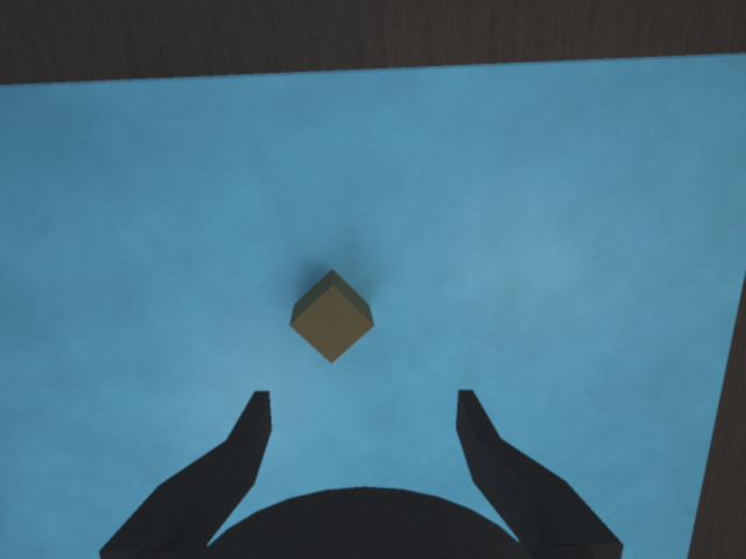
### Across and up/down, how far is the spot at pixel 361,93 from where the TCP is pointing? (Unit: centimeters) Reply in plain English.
Translate 0.1 centimeters left and 11.9 centimeters up.

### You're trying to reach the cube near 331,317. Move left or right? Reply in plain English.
The cube near 331,317? left.

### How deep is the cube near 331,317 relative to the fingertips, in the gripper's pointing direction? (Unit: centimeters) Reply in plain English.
Something like 15.7 centimeters.

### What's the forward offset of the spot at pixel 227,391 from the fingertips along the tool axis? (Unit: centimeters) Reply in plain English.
Still 19.3 centimeters.

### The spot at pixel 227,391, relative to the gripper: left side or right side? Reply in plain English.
Going by the photo, left.

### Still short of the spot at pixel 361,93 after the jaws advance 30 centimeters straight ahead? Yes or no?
No.

